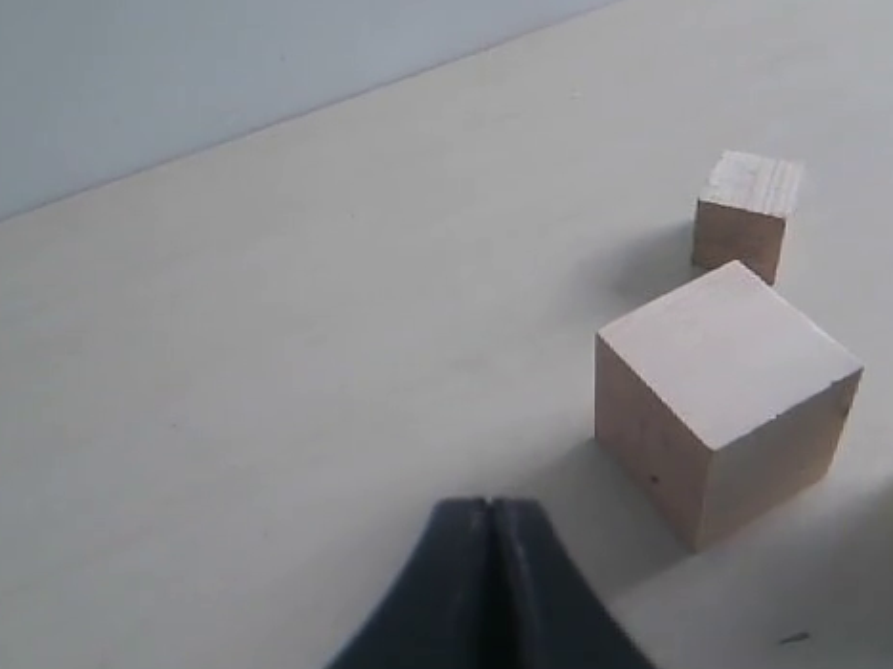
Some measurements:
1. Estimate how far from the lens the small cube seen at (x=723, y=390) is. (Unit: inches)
15.2 inches
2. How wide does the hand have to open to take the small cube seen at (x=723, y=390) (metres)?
0.107 metres
